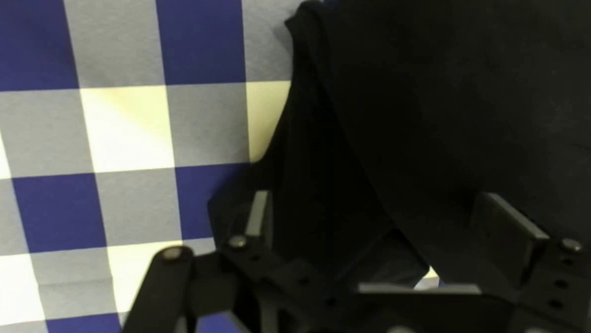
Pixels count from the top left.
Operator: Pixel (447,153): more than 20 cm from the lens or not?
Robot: No.
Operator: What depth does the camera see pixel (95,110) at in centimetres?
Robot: The camera is 18.4 cm from pixel (95,110).
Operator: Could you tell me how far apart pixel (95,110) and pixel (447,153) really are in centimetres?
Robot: I get 17.1 cm.
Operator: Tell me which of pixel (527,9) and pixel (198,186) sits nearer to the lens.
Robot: Pixel (527,9) is nearer the lens.
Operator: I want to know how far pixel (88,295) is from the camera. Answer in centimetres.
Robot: Close to 21.4 cm.
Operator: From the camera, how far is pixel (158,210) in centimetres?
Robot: Its depth is about 20.3 cm.
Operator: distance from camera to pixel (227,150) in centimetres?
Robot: It's 19.8 cm away.
